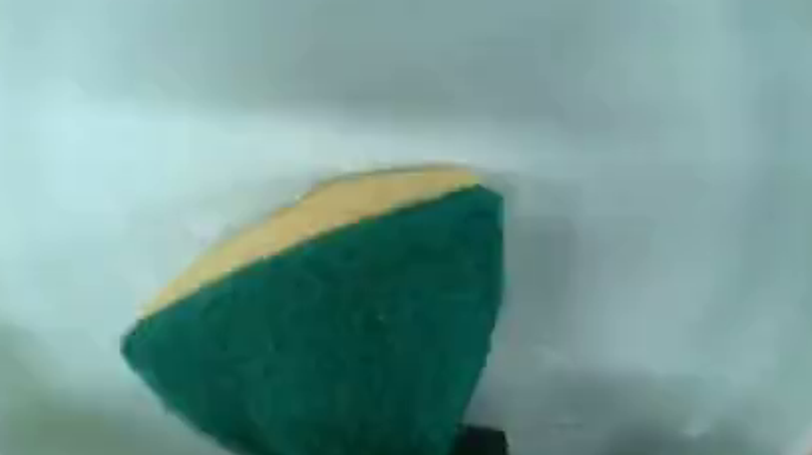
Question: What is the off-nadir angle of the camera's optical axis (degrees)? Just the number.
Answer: 24

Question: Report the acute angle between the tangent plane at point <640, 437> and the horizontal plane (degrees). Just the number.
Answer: 23

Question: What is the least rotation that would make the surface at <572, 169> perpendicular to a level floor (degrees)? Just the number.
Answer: 89

